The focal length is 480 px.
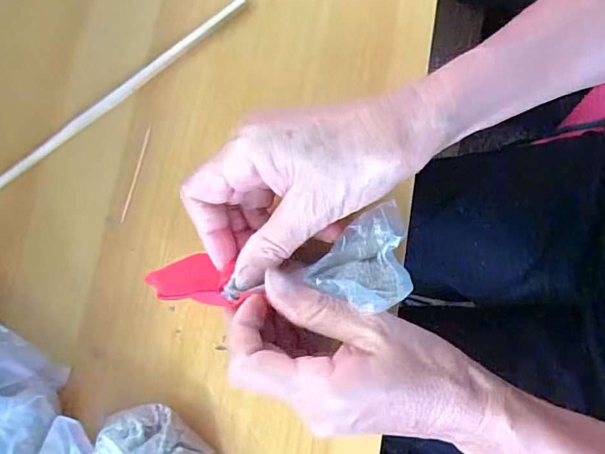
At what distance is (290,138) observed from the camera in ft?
0.735

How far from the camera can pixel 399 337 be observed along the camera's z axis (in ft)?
0.729

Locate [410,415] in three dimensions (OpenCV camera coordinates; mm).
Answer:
(51, 88, 216)

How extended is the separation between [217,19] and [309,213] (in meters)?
0.164

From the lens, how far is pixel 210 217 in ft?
0.814

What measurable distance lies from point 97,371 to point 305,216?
15.7 cm

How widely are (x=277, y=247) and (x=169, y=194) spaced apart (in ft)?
0.338

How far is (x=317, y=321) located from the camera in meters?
0.230

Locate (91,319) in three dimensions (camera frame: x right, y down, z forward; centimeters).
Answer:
(-12.3, 5.5, 29.6)

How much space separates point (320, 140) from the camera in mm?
223

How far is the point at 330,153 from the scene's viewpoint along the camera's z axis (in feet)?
0.732

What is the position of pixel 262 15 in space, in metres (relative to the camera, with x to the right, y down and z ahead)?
(-0.024, -0.138, 0.327)

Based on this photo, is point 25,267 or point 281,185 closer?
point 281,185

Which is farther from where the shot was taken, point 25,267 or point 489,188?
point 489,188

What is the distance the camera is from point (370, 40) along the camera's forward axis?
0.331 meters

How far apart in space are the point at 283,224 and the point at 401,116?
7.7 cm

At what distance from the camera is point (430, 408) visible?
21.6 cm

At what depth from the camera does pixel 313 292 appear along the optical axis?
0.238 meters

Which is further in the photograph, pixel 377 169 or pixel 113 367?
pixel 113 367

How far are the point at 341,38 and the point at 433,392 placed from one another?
237mm

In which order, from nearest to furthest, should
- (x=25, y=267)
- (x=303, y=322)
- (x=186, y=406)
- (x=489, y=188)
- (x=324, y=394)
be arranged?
1. (x=324, y=394)
2. (x=303, y=322)
3. (x=186, y=406)
4. (x=25, y=267)
5. (x=489, y=188)

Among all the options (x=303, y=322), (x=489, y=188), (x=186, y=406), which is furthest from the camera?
(x=489, y=188)

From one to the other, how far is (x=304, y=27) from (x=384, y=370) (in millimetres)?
231
